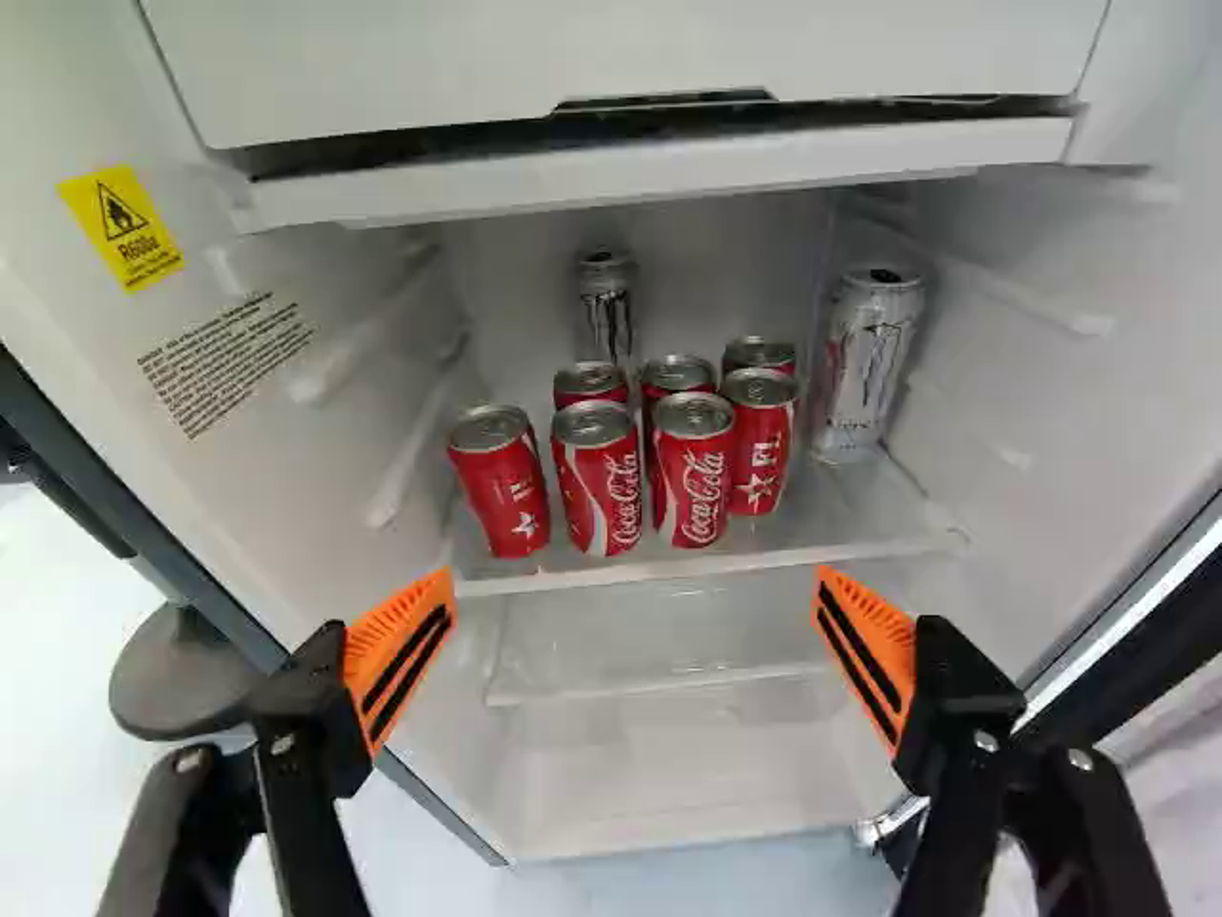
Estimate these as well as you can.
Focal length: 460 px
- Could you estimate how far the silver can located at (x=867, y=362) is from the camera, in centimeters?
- Close to 33.6cm.
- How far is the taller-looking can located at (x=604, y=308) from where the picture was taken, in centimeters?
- 40.5cm, roughly.
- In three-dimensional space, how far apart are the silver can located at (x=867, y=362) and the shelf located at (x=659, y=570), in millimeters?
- They're about 217mm apart.
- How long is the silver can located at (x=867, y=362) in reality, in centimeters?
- About 15.5cm, I think.
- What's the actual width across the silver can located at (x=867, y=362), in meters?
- It's about 0.055m across.
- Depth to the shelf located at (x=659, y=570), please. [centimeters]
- Around 33.0cm.
